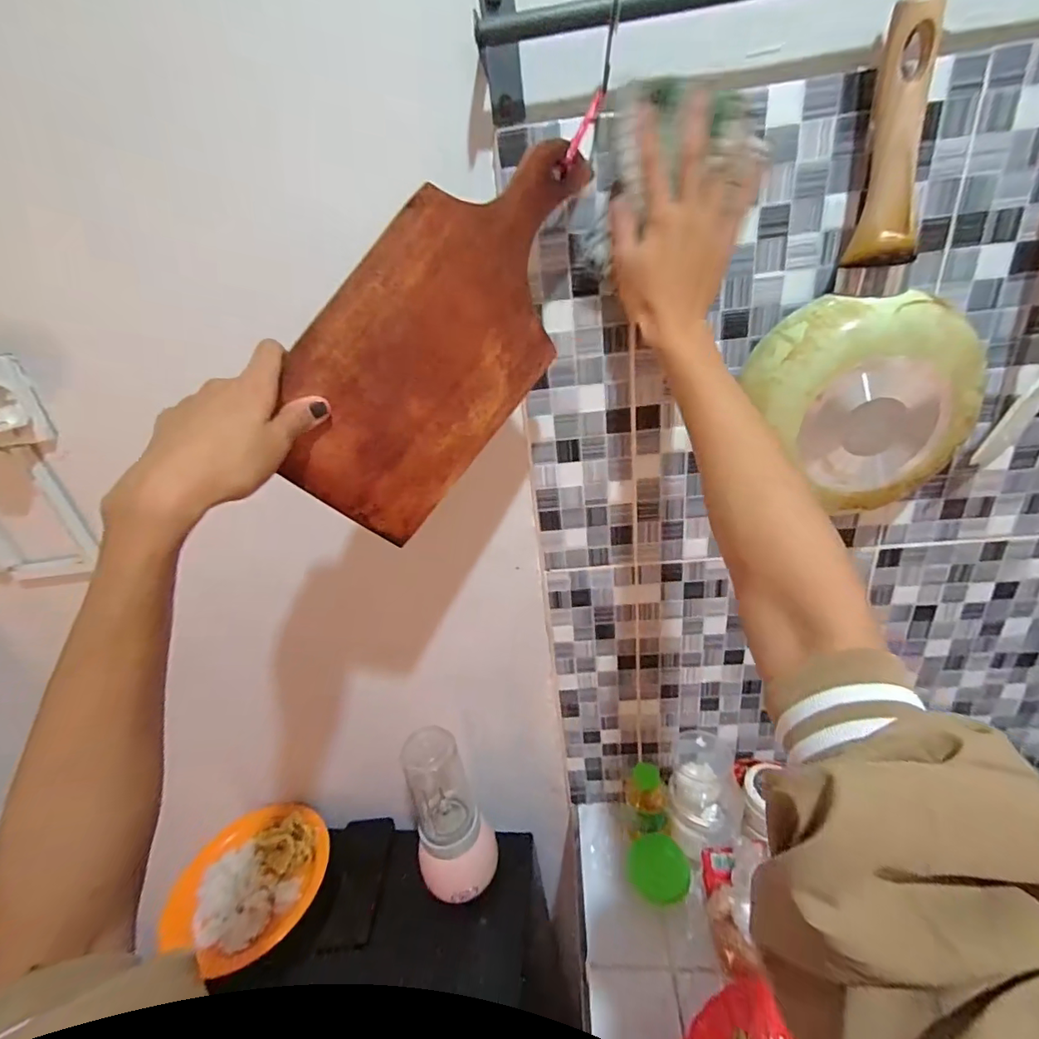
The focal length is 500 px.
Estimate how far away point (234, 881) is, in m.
0.660
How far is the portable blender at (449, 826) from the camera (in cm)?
62.9
